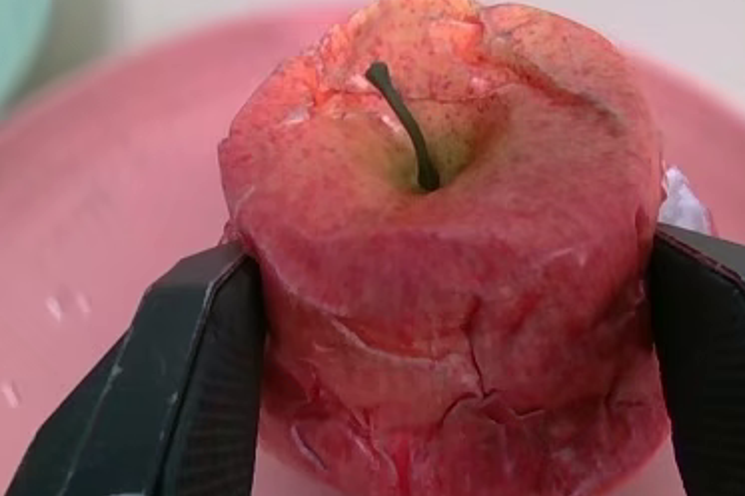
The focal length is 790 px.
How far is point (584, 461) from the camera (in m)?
0.093
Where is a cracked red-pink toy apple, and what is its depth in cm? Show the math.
Pixel: (462, 375)
Edge pixels: (249, 253), (642, 279)
Span in pixels = sqrt((642 - 249)^2 + (279 - 253)^2) = 394 px
Real span ≈ 4.5 cm
Distance = focal length * real span / span in pixels = 790 * 4.5 / 394 = 9.0 cm
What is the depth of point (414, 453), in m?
0.092
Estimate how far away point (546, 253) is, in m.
0.080
